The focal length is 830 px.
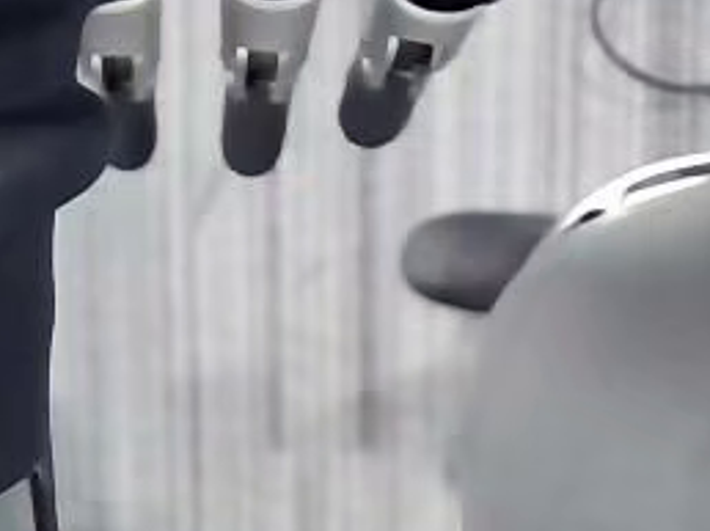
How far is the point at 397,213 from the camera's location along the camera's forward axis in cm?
60.2

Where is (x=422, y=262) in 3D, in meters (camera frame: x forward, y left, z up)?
(0.592, -0.042, 0.001)

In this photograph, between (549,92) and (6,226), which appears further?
(549,92)

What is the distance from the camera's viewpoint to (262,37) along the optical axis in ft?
0.531

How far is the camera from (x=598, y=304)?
17.9 centimetres

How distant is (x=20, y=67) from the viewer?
0.181ft

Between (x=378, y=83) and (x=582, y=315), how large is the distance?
6.2 cm

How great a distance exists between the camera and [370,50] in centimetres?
17.6

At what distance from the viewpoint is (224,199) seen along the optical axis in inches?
24.77

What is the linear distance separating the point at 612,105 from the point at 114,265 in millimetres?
358

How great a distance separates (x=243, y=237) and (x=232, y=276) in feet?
0.097

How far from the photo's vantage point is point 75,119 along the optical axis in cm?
6.1

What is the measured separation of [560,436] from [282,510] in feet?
1.569

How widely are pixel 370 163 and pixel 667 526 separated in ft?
1.596

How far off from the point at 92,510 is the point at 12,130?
2.135 ft

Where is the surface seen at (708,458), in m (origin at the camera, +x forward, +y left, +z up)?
(0.140, -0.052, -0.030)

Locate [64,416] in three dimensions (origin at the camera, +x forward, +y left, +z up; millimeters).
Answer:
(650, 237, -122)

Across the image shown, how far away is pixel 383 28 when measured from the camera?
16.5 centimetres

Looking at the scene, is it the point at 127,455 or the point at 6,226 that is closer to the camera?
the point at 6,226

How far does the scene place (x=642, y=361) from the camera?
159mm
